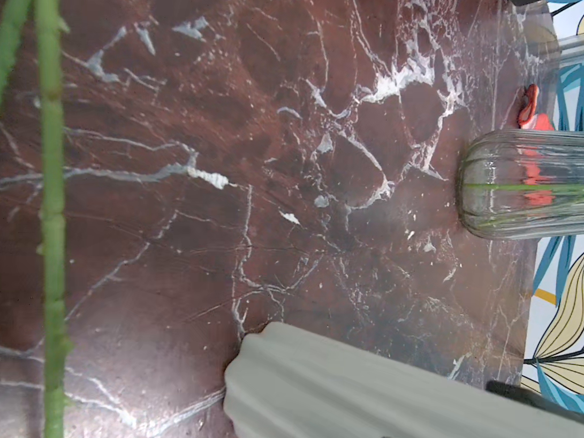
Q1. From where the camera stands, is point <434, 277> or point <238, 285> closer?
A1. point <238, 285>

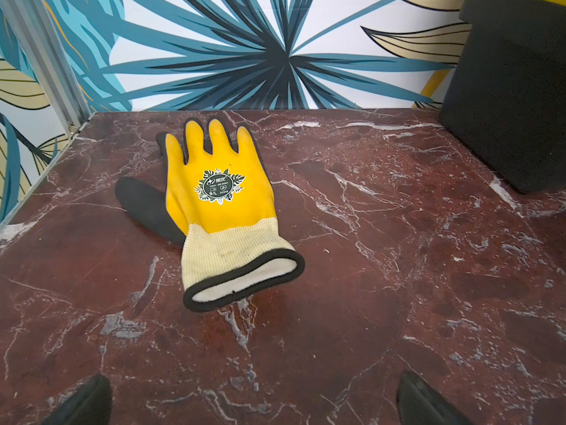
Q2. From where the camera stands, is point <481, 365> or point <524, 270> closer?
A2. point <481, 365>

